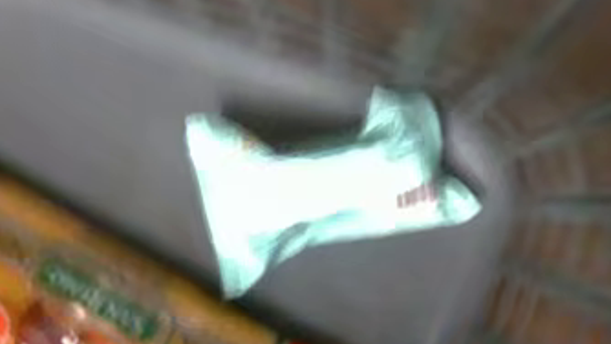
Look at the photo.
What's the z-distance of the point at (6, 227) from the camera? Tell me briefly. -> The depth is 31.4 cm.
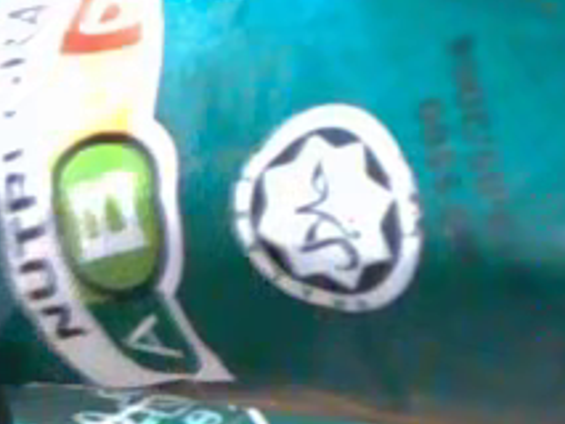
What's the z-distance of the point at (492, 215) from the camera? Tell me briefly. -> The depth is 4.5 cm.
